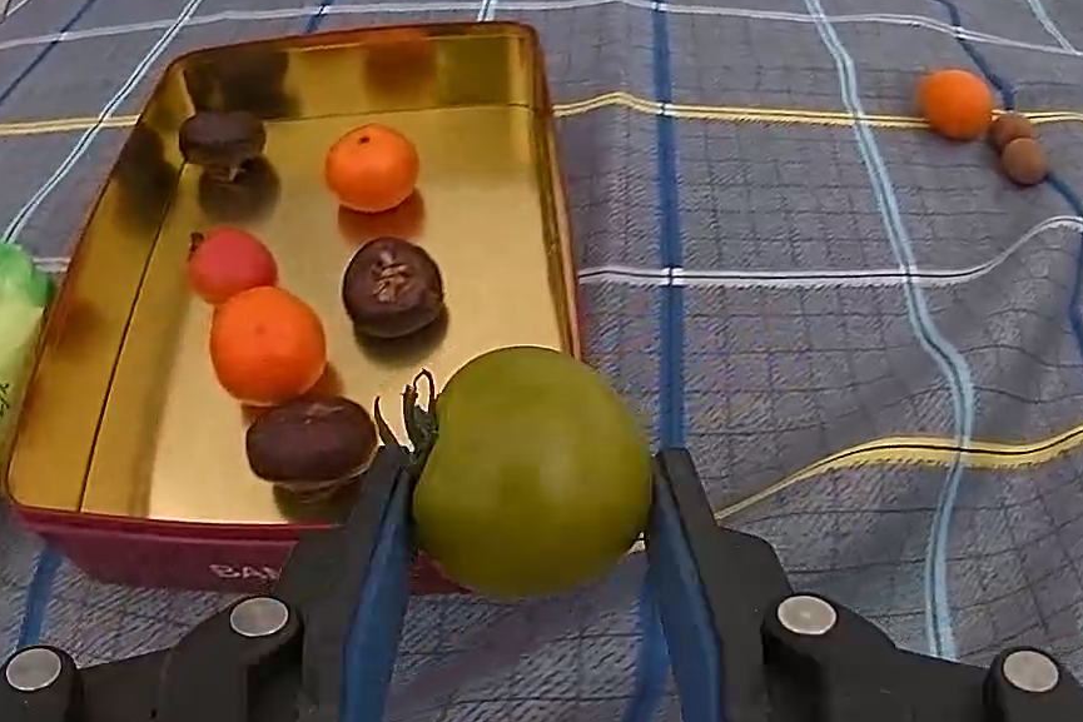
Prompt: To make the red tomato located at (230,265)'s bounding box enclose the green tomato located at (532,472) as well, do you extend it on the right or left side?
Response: Right.

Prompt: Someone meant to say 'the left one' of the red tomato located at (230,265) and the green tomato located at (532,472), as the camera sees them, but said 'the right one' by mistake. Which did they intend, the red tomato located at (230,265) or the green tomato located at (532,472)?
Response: The red tomato.

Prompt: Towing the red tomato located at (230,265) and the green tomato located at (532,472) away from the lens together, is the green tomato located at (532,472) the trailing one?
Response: Yes.

